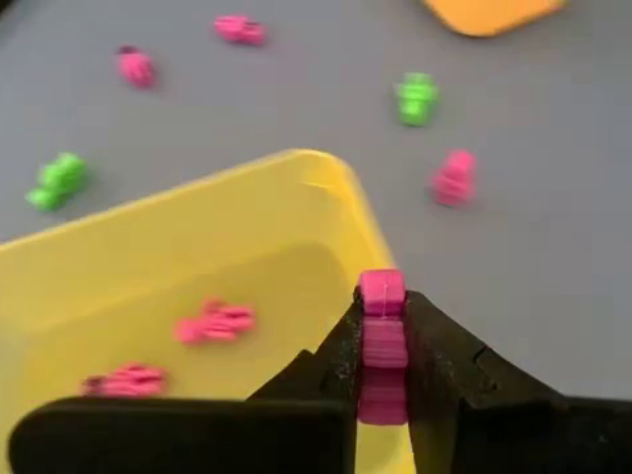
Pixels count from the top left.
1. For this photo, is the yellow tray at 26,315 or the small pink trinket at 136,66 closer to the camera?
the yellow tray
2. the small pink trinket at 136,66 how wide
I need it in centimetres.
about 2.1 centimetres
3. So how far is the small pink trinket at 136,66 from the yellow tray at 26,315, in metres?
about 0.168 metres
